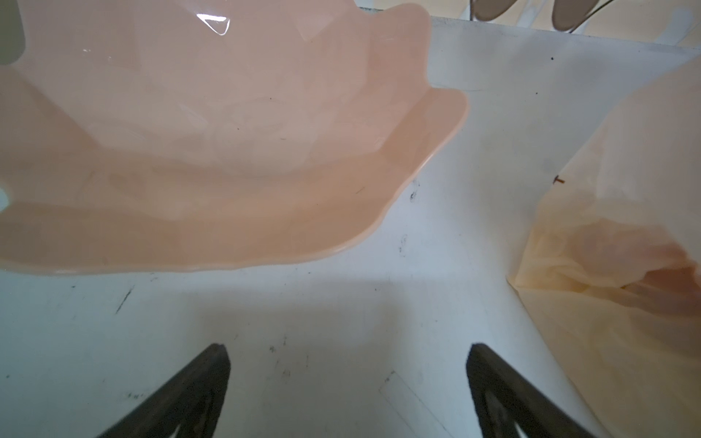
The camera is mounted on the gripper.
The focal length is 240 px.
Prompt: What lateral offset do the fingertips have to make up to be aligned with the bag seen at column 625, row 284 (millimetres)? Roughly is fine.
Response: right by 156

Prompt: What lateral offset do the fingertips have to make up to be aligned with the dish seen at column 212, row 132 (millimetres)? Roughly is fine.
Response: left by 101

Prompt: How much approach distance remains between the fingertips and the dish seen at column 212, row 132 (millimetres)? Roughly is fine.
Response: 125

Prompt: Given the gripper's current pointing direction, how far ahead of the fingertips is the bag seen at column 625, row 284 (millimetres)? Roughly is fine.
Response: 44

